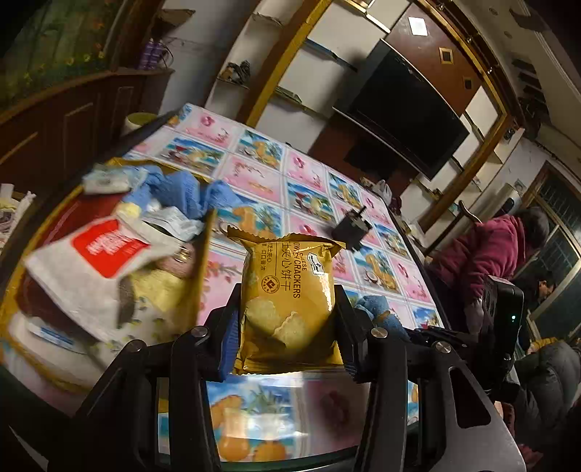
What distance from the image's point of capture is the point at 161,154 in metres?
0.357

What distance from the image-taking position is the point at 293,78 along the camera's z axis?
1.297 metres

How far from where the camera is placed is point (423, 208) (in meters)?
2.176

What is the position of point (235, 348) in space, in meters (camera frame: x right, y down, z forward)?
(-0.022, 0.046, 0.084)

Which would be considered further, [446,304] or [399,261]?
[446,304]

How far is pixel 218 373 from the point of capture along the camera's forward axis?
6.1cm

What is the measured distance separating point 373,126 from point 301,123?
54.1 centimetres

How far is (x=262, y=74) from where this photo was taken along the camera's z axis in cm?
119.3

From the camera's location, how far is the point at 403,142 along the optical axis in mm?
1527

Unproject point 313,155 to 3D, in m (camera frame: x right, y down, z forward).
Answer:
(0.209, -0.656, 1.710)

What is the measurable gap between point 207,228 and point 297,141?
1592mm

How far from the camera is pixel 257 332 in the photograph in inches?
3.69

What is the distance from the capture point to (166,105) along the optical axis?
1.319m

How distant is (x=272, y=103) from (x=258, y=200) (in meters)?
1.348

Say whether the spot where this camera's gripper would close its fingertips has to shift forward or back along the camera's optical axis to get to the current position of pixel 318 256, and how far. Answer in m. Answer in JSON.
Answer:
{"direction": "back", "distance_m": 0.019}

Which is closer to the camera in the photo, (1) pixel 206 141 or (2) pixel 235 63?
(1) pixel 206 141

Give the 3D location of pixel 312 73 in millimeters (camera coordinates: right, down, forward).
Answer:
(174, -1169, 1274)

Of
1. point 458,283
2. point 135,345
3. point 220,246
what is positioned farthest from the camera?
point 458,283

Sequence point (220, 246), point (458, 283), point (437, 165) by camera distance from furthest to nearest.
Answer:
point (437, 165)
point (458, 283)
point (220, 246)

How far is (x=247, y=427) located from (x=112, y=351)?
130 millimetres

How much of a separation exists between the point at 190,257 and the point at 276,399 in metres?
0.169

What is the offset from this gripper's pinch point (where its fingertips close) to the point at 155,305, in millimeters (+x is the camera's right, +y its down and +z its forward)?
(-115, 24, 33)

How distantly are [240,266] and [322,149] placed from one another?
5.308 feet

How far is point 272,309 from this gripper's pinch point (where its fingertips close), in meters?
0.034

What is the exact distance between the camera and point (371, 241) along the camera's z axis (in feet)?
1.743

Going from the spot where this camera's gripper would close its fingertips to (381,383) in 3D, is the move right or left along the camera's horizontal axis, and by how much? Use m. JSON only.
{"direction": "right", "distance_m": 0.027}

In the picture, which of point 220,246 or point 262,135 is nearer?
point 220,246
